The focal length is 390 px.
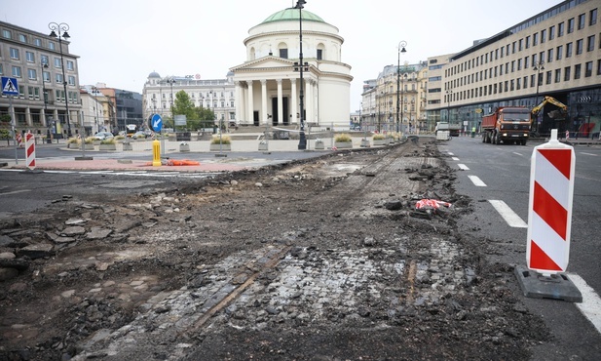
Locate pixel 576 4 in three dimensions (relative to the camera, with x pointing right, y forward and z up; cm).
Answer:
(3561, 5044, 2271)

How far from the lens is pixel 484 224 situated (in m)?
5.84

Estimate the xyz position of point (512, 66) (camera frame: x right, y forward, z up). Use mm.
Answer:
(35007, 64375, 18708)

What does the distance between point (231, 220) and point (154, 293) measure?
9.30 ft

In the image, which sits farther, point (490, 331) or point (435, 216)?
point (435, 216)

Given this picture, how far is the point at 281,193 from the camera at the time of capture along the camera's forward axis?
8.94 meters

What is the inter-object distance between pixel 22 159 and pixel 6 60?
64.9 metres

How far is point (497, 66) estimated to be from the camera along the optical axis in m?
69.7

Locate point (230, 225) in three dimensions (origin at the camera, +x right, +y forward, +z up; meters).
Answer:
(-1.07, 5.98, -0.69)

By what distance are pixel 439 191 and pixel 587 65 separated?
51.5 m

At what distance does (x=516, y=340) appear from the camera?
264cm

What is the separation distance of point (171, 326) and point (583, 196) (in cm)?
877

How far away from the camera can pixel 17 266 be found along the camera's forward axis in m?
3.95

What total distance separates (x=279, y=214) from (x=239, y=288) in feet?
10.6

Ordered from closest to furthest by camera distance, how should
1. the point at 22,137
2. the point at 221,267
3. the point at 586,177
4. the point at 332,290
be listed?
the point at 332,290
the point at 221,267
the point at 586,177
the point at 22,137

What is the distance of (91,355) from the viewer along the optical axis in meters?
2.55

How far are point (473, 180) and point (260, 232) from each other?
24.3 feet

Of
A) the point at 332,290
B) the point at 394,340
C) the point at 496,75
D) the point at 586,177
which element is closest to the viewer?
the point at 394,340

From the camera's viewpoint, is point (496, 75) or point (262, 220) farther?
point (496, 75)

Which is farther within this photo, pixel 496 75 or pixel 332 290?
pixel 496 75

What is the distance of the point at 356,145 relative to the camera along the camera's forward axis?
109 ft

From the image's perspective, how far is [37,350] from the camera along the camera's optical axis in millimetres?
2635

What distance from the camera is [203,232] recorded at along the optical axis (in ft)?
18.3
